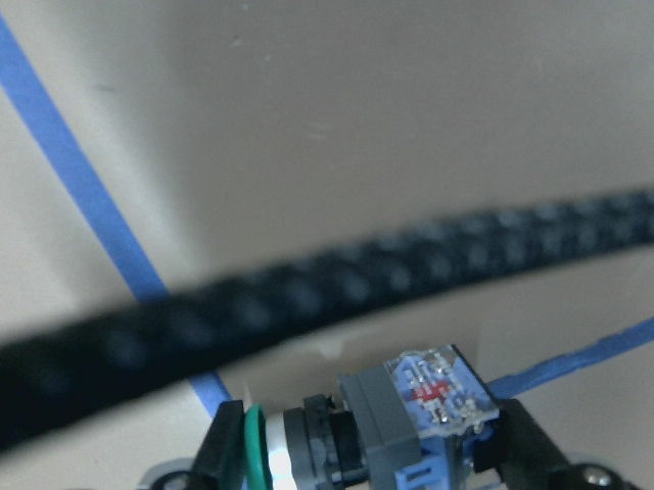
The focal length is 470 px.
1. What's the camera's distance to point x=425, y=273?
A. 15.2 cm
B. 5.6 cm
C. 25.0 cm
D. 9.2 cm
A
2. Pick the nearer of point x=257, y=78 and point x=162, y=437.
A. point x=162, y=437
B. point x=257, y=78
B
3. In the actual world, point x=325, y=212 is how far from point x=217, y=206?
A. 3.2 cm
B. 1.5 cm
A
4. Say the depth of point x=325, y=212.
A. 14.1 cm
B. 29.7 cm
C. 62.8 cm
A
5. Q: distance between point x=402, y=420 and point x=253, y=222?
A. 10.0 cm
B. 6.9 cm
B
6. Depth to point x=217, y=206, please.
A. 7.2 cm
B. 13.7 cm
B
